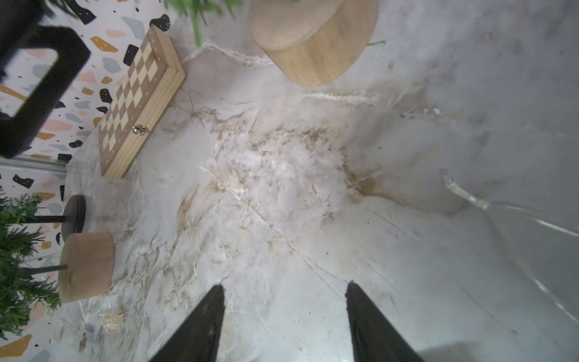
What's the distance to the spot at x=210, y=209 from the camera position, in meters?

The depth is 0.243 meters.

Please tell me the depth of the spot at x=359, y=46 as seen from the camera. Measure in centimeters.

Close to 16.2 centimeters.

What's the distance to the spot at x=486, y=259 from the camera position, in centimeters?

That's 11.2 centimeters.

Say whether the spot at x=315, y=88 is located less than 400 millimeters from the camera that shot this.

yes

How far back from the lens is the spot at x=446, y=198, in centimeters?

Approximately 12.5 centimeters.

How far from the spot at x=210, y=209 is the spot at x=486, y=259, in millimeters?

Just about 240 millimeters.

